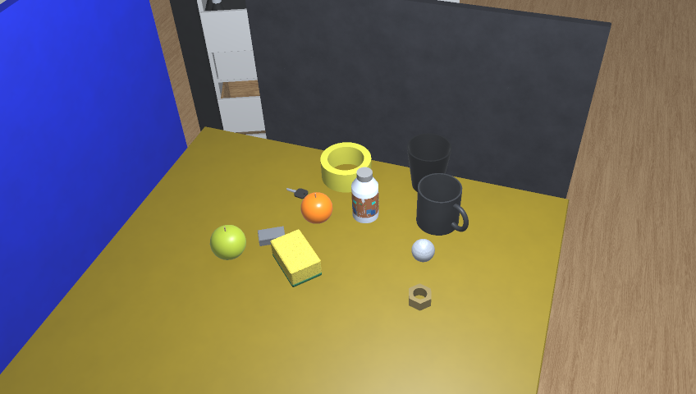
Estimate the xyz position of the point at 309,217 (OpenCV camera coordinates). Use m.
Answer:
(-0.074, 0.039, 1.273)

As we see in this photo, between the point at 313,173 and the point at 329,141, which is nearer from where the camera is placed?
the point at 313,173

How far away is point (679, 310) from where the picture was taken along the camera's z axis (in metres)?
2.133

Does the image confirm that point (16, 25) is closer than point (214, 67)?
Yes

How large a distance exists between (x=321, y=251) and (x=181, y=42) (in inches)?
62.15

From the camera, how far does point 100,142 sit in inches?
51.88

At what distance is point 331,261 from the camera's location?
1.233 metres

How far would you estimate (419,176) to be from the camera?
131.9cm

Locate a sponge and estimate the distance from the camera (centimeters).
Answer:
(296, 258), 118.7 centimeters

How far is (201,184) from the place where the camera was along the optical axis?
1.404m

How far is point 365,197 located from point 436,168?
156 mm

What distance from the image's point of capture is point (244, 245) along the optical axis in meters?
1.226

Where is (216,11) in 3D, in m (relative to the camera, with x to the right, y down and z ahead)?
(-0.409, -0.575, 2.052)

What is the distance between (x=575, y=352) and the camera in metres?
2.034

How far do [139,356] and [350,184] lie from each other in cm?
52.4

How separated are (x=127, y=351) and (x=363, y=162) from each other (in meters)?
0.580

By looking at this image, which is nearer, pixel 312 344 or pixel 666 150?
pixel 312 344

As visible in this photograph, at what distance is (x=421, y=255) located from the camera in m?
1.196
